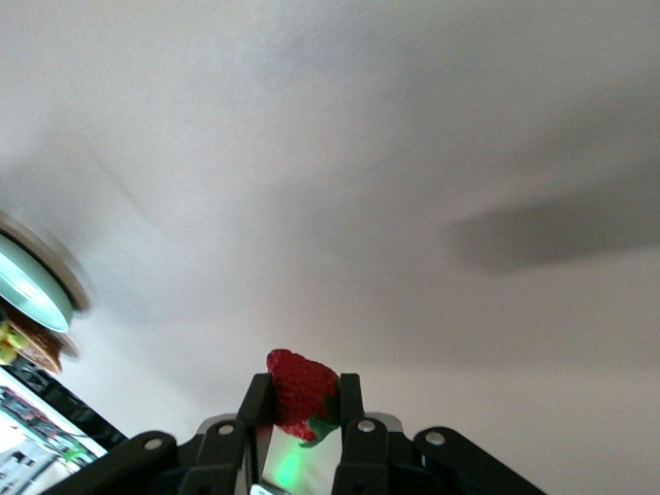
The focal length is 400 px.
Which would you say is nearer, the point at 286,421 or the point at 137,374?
the point at 286,421

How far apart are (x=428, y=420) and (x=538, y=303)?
0.172 meters

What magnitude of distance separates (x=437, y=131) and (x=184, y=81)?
14.6cm

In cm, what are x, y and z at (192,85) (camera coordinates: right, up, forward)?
(-8.0, 9.3, 22.5)

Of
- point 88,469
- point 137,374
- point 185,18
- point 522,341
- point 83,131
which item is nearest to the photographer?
point 88,469

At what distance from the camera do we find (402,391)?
0.330 m

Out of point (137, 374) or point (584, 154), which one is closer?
point (584, 154)

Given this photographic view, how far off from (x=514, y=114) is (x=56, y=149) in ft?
1.166

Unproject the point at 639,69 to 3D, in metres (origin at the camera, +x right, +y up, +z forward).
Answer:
(0.105, 0.061, 0.135)

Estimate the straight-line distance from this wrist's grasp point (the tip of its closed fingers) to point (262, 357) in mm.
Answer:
259

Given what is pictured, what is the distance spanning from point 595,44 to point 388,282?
16.1 centimetres

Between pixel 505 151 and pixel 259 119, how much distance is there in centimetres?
12.8

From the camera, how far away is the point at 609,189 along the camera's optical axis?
16.3 centimetres

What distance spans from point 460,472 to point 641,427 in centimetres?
21.7

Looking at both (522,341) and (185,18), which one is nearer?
(185,18)

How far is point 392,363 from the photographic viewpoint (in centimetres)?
31.1

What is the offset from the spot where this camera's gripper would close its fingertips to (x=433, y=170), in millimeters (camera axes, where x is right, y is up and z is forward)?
(60, 98, 29)

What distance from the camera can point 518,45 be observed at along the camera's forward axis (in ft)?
0.478

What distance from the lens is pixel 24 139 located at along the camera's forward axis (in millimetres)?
350

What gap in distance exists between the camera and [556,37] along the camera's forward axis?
0.457ft

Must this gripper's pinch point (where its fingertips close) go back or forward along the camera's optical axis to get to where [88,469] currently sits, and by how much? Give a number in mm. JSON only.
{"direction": "back", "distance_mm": 65}

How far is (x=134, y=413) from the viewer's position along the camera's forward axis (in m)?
0.901

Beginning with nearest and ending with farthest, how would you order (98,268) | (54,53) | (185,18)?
1. (185,18)
2. (54,53)
3. (98,268)

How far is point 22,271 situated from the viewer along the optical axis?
0.502 m

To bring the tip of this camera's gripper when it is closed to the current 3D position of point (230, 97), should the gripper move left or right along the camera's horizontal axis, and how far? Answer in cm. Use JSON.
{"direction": "left", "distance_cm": 4.5}

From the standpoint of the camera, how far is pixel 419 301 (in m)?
0.255

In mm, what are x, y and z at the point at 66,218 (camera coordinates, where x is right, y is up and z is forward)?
(-278, 32, 413)
